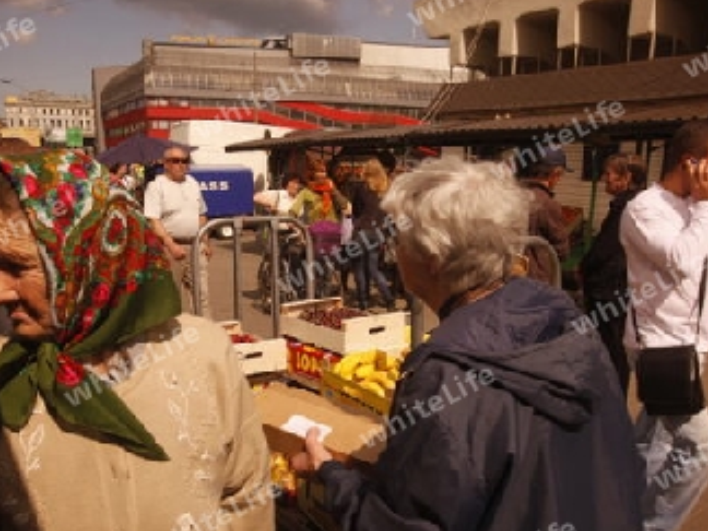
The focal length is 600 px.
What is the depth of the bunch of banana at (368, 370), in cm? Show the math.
Opposite edges: (332, 368), (400, 368)
Real span ≈ 38.4 cm
Span in the image = 400 − 332 = 68 px
Depth = focal length × real span ÷ span in the image = 600 × 38.4 ÷ 68 = 338.8 cm
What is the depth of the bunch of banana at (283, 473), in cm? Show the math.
Opposite edges: (281, 452), (282, 493)
Real span ≈ 18.9 cm
Span in the image = √((282 − 281)² + (493 − 452)²) = 41 px
Depth = focal length × real span ÷ span in the image = 600 × 18.9 ÷ 41 = 276.6 cm
